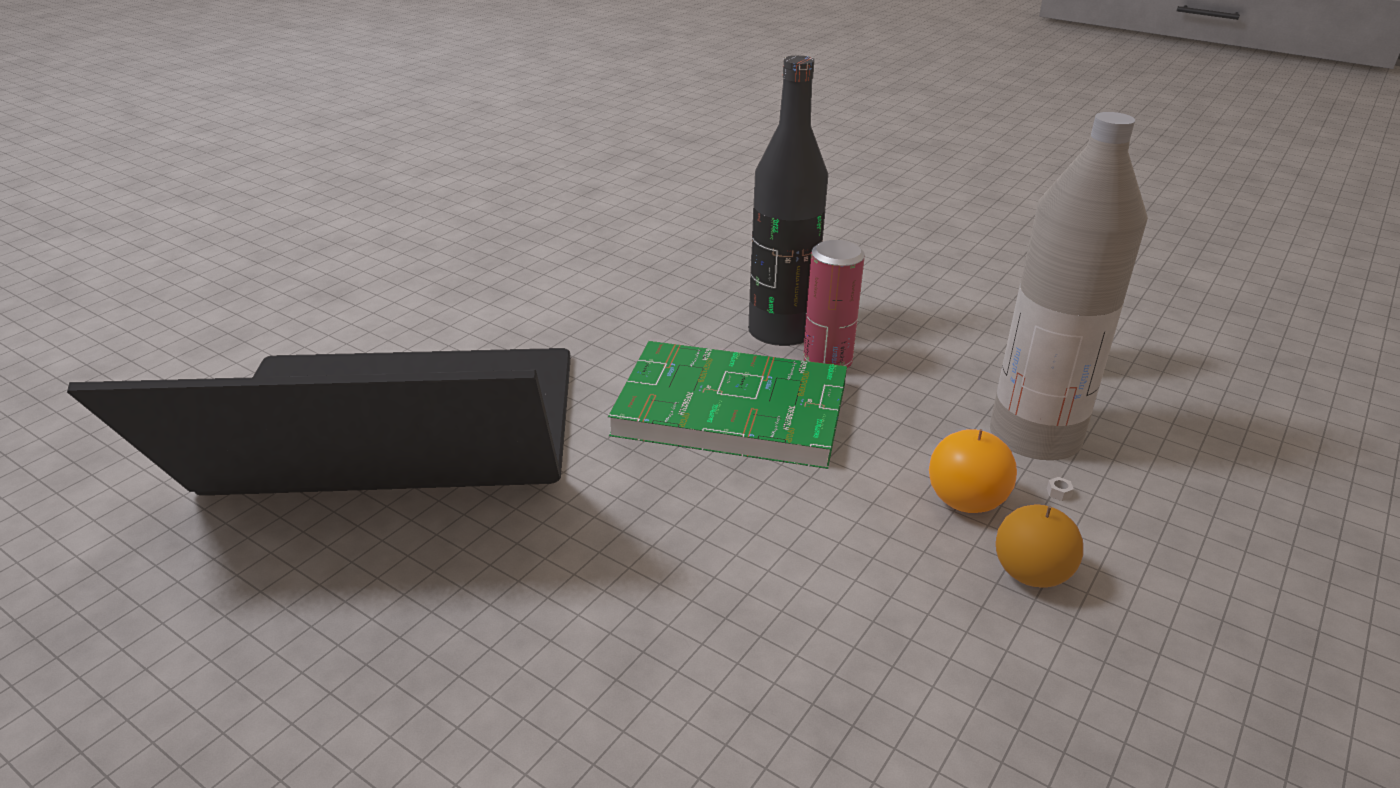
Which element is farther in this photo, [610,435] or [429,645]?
[610,435]

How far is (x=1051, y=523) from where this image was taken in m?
0.751

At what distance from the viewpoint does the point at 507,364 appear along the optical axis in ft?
3.353

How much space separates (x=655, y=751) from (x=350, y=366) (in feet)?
1.848

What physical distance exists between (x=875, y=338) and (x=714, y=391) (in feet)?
0.769

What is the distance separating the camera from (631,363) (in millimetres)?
1048

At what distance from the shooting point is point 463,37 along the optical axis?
2155mm

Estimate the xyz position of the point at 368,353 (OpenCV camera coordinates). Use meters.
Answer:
(-0.353, -0.043, 1.037)

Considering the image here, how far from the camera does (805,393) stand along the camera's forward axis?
3.157 feet

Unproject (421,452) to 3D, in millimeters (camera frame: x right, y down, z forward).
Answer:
(-229, 48, 803)

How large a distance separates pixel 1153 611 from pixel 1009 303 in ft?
1.625

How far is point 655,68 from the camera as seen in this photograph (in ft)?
6.466

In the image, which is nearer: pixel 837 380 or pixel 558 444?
pixel 558 444

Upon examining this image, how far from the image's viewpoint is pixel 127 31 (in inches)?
85.42

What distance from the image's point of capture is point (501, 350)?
1.045m

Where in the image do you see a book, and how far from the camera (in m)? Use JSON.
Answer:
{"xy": [731, 403], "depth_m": 0.947}

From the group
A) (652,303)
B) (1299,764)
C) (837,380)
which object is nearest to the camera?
(1299,764)

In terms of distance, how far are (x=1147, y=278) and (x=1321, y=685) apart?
0.644 m

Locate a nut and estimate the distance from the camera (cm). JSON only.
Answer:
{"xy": [1060, 488], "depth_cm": 87.9}
